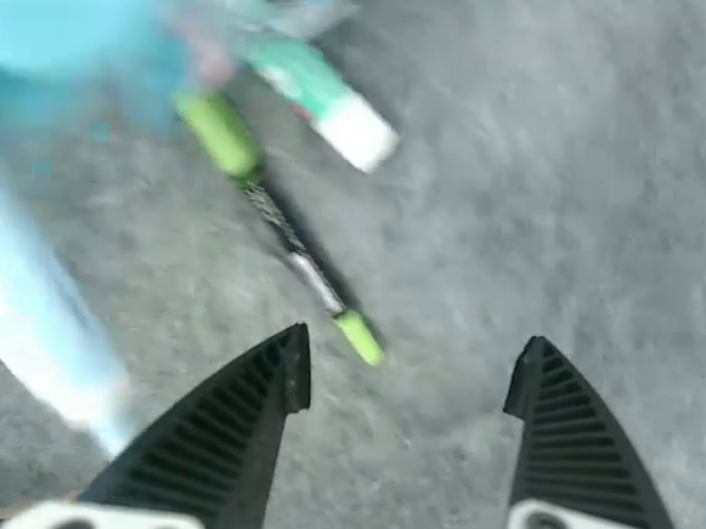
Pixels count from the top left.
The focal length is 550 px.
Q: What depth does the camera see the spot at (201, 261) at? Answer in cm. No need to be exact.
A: Maybe 23 cm.
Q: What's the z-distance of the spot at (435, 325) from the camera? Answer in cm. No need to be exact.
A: Depth: 25 cm.
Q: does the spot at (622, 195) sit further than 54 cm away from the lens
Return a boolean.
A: False
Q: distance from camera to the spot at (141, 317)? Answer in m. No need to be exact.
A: Its depth is about 0.24 m.
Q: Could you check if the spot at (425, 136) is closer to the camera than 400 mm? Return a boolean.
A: True
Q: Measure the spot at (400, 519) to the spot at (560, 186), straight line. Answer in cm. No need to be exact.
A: 18 cm
